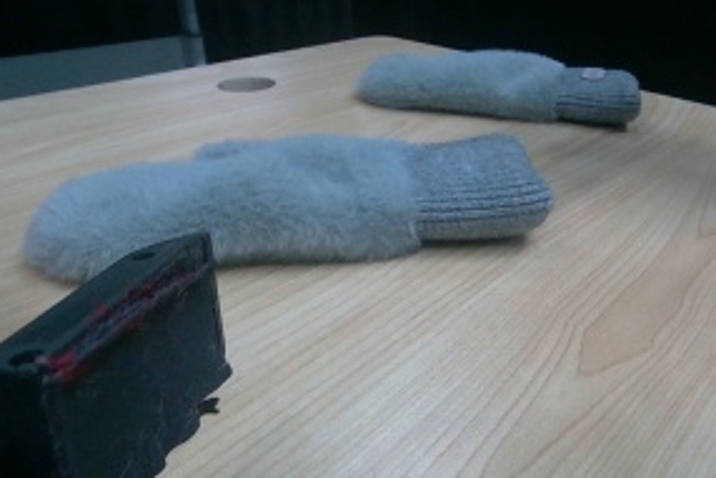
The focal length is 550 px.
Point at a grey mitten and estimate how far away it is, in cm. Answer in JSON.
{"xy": [504, 83], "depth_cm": 40.9}
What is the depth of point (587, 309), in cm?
21.9
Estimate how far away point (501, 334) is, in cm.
20.4
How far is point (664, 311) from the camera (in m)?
0.219
